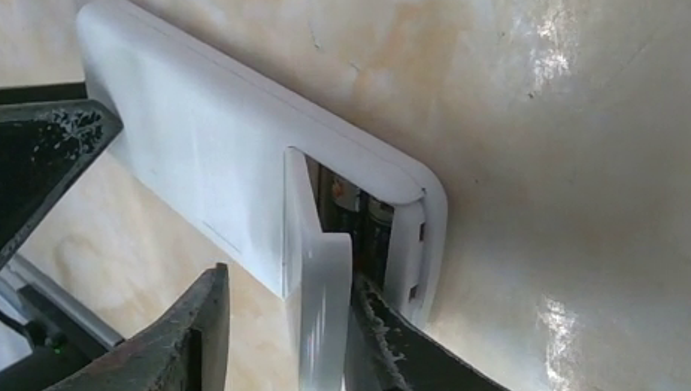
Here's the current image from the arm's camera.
Between the point at column 514, row 306 and the point at column 612, row 185, what's closest to the camera? Use a full sentence.
=> Measured from the camera, the closer of the point at column 514, row 306 and the point at column 612, row 185 is the point at column 612, row 185.
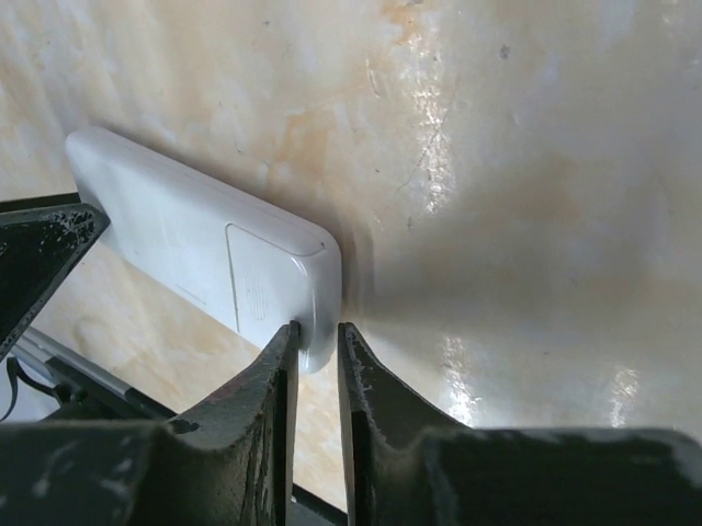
Between the point at column 493, row 490 and the point at column 213, row 128, what's closest to the camera? Use a full sentence.
=> Measured from the camera, the closer of the point at column 493, row 490 and the point at column 213, row 128 is the point at column 493, row 490.
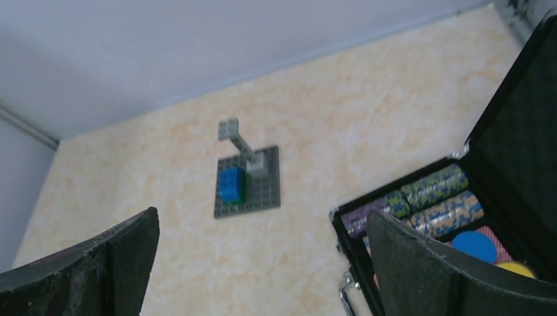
Between the point at column 204, row 271 and the point at column 268, row 140, what's closest to the camera? Use a full sentence.
=> Measured from the camera, the closer of the point at column 204, row 271 and the point at column 268, row 140 is the point at column 204, row 271.
